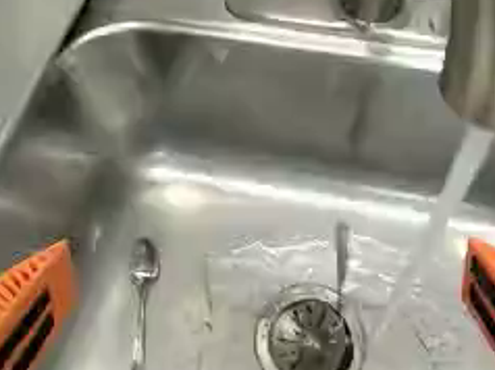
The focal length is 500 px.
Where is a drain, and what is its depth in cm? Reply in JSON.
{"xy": [308, 341], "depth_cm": 51.7}
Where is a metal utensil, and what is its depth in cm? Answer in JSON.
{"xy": [146, 269], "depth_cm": 53.6}
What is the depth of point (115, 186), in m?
0.55
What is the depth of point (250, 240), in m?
0.56
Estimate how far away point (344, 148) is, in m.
0.53
